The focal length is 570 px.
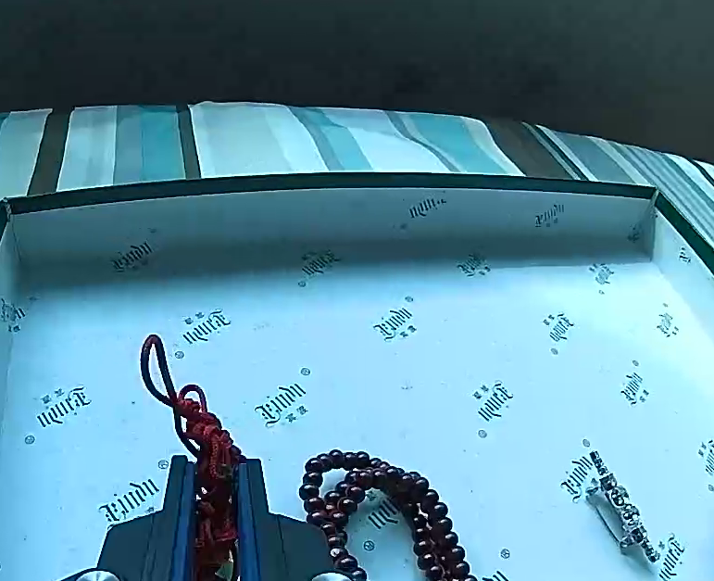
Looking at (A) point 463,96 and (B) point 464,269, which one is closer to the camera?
(B) point 464,269

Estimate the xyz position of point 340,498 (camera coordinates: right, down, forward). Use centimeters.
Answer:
(-0.3, 5.6, 14.8)

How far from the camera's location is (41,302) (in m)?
0.193

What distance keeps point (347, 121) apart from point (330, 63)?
270 millimetres

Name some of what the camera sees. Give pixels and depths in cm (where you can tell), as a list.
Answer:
- shallow white box lid (403,221): 25.1 cm
- rhinestone clip (622,508): 16.9 cm
- red knotted cord charm (208,443)
- dark red bead bracelet (403,526)

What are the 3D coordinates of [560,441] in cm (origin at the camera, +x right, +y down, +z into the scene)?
(7.7, 5.2, 19.5)

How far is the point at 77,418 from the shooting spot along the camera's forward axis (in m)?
0.161

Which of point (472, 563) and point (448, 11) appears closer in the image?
point (472, 563)

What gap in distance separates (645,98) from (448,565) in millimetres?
821

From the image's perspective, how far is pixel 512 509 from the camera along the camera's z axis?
0.171 m

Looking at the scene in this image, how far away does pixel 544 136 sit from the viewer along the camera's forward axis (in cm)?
44.3

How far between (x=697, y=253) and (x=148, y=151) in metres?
0.316

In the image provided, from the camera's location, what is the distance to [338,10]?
1.846 feet

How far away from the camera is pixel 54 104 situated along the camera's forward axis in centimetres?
52.9

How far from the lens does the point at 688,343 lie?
25.4cm

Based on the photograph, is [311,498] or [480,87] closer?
[311,498]

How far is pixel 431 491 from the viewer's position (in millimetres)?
155

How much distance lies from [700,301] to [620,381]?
0.296ft
